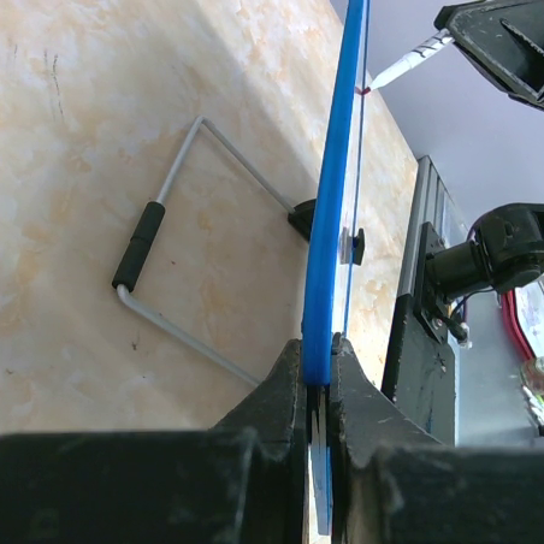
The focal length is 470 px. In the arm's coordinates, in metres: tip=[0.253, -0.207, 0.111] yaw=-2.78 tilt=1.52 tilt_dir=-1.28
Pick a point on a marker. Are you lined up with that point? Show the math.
Marker: pixel (421, 53)
Spot straight below the gripper: (133, 418)
Error right in the picture ≈ 0.059 m
Error up in the picture ≈ 0.227 m
Picture right, in the arm's axes = (cos(yaw), sin(yaw)) = (cos(-2.78), sin(-2.78)) = (-0.935, -0.354)
Picture up, in the arm's axes = (-sin(yaw), cos(yaw)) = (0.354, -0.935)
Move = error right × picture right + error up × picture up = 0.059 × (-0.935, -0.354) + 0.227 × (0.354, -0.935) = (0.025, -0.233) m
New position = tip + move = (0.253, -0.207) + (0.025, -0.233) = (0.278, -0.440) m
Distance to move = √(0.025² + (-0.233)²) = 0.234 m
Lined up (within 0.02 m)? 0.234 ≥ 0.02, so no
